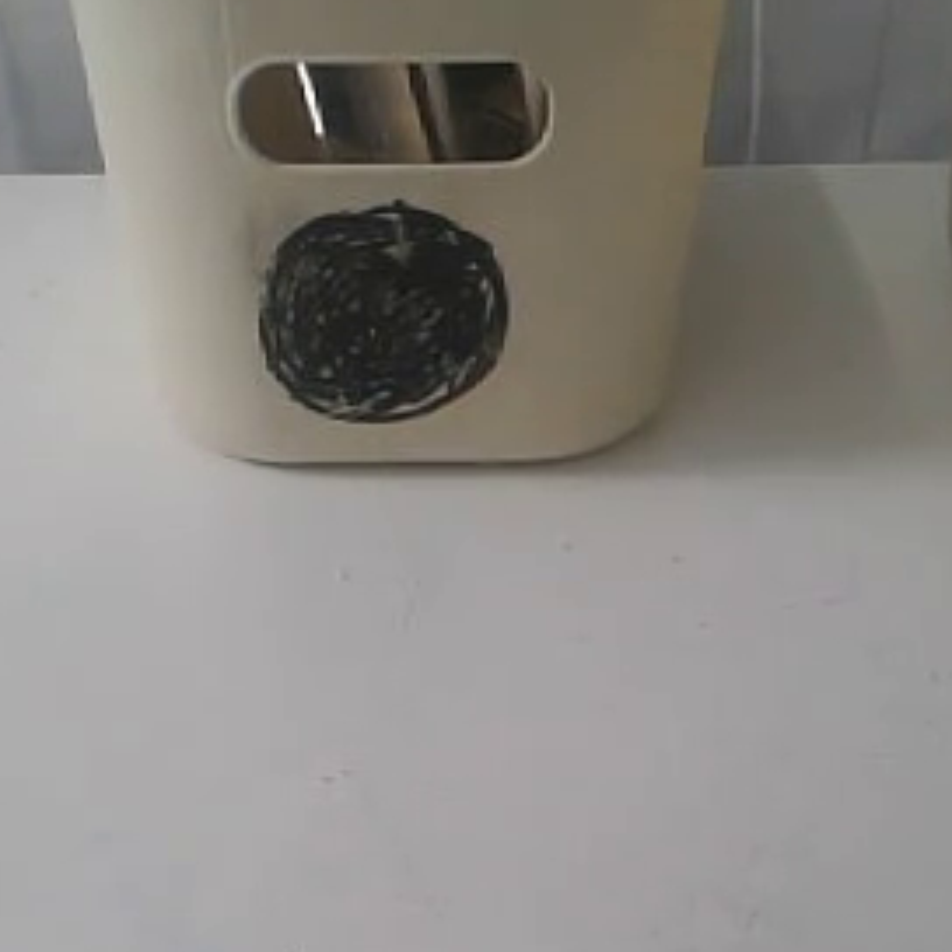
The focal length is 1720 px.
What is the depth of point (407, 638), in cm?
43.4
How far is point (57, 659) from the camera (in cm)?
42.9
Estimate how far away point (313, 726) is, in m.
0.41
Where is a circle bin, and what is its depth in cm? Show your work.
Pixel: (393, 306)
Edges: (117, 199), (698, 199)
Size in pixels = 698 - 117 = 581 px
Physical size ~ 15.5 cm
Distance = focal length * physical size / size in pixels = 1720 * 15.5 / 581 = 45.9 cm
